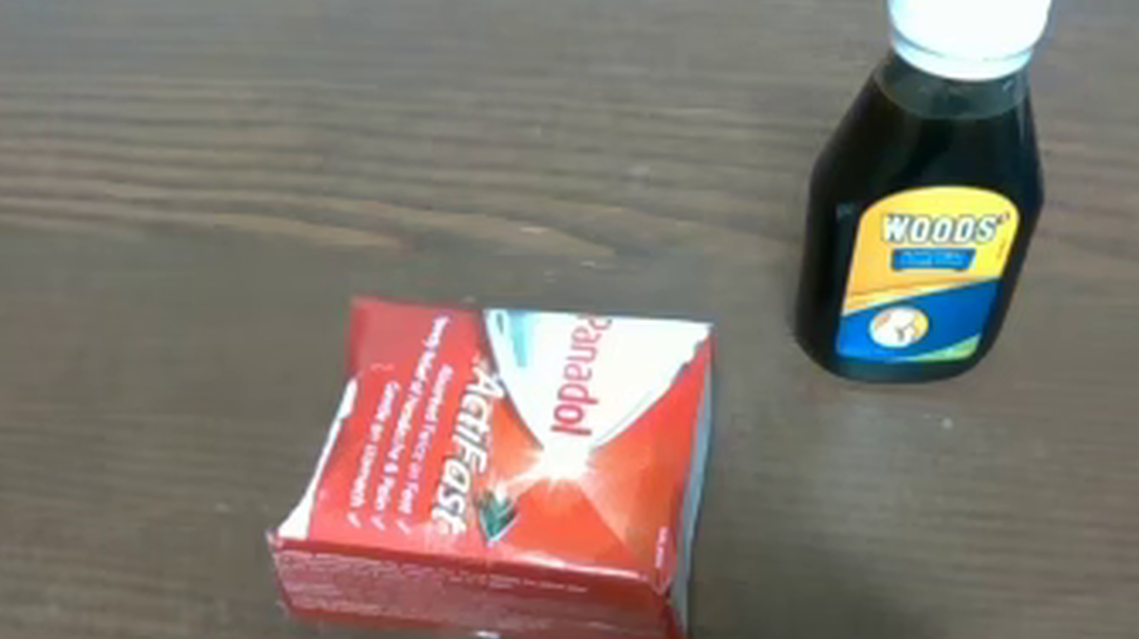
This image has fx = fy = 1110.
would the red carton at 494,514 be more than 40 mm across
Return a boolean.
true
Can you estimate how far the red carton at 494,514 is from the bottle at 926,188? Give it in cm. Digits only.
11.3
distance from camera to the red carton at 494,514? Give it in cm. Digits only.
21.9
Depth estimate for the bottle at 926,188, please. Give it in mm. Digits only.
234
